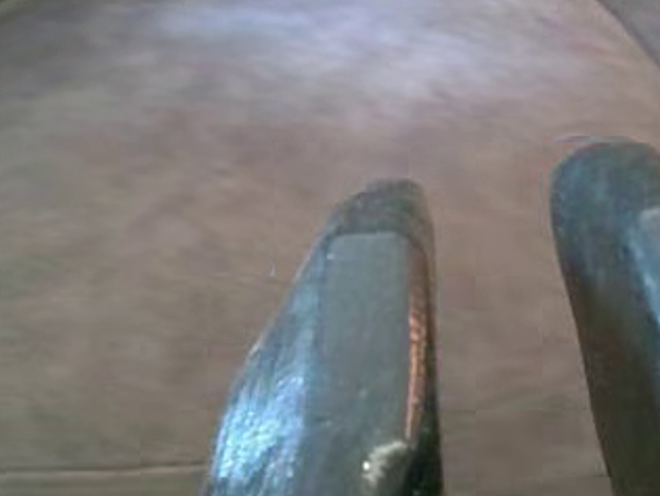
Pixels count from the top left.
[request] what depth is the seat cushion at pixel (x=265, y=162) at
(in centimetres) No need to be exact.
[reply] 40 centimetres
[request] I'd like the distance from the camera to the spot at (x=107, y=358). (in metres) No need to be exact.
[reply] 0.35 metres
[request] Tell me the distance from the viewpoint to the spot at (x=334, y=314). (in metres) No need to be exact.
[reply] 0.07 metres
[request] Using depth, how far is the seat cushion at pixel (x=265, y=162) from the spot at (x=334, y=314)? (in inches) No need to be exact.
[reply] 13 inches
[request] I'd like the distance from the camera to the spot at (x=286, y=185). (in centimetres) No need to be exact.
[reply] 39 centimetres
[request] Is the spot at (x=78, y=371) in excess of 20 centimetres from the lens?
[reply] yes
